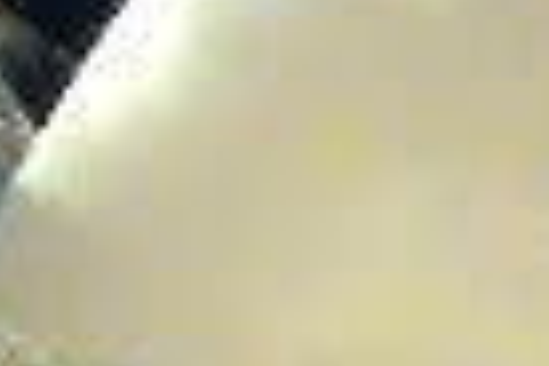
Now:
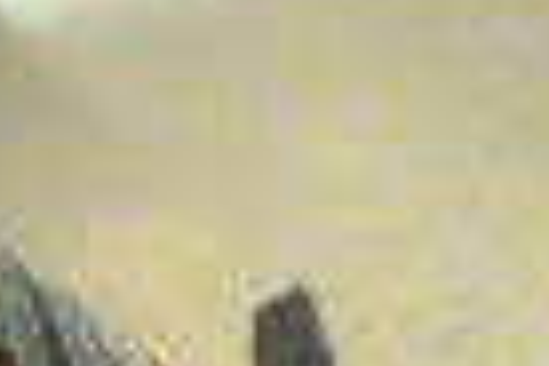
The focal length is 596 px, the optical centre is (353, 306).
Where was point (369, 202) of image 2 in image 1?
out of view
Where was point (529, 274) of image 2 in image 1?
out of view
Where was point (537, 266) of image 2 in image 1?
out of view
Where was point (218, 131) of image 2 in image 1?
[430, 330]
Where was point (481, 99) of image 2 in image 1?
out of view
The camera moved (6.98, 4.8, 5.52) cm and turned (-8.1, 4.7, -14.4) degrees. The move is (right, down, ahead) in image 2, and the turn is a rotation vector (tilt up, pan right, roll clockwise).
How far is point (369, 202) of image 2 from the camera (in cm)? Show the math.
Match in image 1: out of view, so can't triangulate
Estimated depth ≈ 18.6 cm
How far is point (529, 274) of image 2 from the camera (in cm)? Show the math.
Match in image 1: out of view, so can't triangulate
Estimated depth ≈ 15.3 cm
